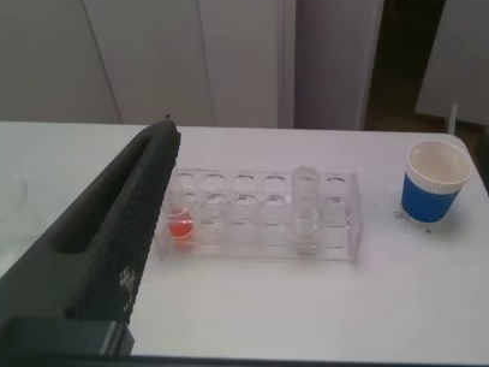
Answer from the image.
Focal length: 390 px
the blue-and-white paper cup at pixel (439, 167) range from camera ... 48.7 centimetres
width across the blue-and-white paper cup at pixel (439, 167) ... 6.3 centimetres
